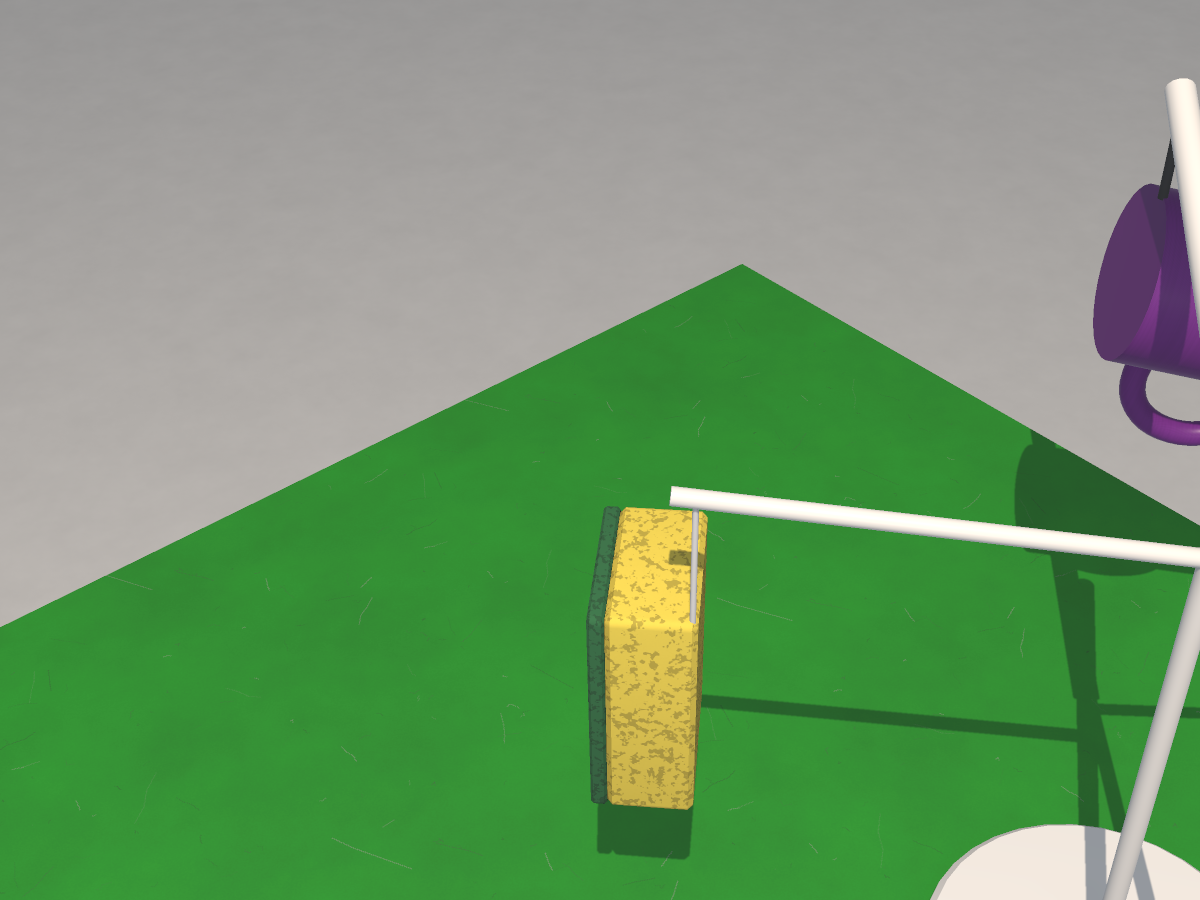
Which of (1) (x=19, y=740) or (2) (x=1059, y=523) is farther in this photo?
(2) (x=1059, y=523)

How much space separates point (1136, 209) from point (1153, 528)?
29.2cm

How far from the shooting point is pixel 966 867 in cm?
68.0

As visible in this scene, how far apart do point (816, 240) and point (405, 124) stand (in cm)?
77.1

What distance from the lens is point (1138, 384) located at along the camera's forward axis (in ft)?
2.095

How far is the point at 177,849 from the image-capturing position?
2.333 ft

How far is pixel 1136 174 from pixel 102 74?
71.26 inches

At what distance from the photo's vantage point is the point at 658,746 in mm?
587

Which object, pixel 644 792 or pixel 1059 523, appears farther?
pixel 1059 523

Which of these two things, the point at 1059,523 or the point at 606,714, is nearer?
the point at 606,714

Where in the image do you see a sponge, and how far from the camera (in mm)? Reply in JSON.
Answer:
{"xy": [645, 658], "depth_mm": 561}

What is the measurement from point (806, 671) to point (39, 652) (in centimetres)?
37.1

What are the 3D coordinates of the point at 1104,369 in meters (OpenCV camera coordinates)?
(0.682, -0.109, 2.237)

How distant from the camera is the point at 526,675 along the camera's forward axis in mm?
789

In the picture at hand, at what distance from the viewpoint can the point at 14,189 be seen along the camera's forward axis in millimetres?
2672

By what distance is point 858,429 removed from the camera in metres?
0.934

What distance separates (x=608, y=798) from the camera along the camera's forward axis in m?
0.610

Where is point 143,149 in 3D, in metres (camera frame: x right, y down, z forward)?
(-0.764, -0.503, 2.772)
